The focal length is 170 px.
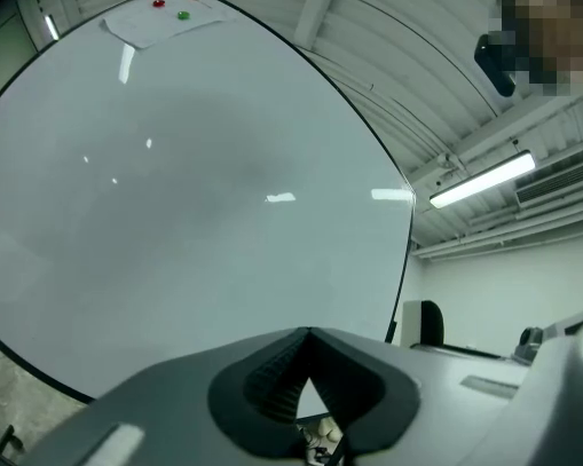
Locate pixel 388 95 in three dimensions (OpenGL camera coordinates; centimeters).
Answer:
(70.6, 107.4, -101.7)

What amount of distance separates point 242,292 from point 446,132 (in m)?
2.010

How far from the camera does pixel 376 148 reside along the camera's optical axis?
1.639ft

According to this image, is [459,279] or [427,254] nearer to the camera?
[459,279]

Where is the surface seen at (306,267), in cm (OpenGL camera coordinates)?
(2.7, -6.3, -31.1)

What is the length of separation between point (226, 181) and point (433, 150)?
2.036 metres

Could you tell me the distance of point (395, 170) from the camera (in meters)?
0.565

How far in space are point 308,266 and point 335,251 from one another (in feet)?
0.247

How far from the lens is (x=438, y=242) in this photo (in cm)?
244.8

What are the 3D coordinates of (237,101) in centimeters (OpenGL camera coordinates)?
(-10.0, 23.6, -27.0)

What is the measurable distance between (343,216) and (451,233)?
298.6 centimetres

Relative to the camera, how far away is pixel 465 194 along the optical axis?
1.228 meters

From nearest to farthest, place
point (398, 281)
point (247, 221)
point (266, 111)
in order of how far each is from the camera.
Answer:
1. point (247, 221)
2. point (266, 111)
3. point (398, 281)

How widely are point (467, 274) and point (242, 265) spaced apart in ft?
10.399

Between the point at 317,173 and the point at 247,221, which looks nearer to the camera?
the point at 247,221

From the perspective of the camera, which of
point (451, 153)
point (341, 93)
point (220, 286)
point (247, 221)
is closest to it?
point (220, 286)

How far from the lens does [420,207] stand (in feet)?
6.788

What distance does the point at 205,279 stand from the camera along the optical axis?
222 millimetres

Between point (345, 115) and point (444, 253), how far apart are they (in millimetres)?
2836

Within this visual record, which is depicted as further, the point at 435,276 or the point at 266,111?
the point at 435,276

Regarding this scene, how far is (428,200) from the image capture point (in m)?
1.895

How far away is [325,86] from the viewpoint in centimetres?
40.3

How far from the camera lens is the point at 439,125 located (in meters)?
1.113
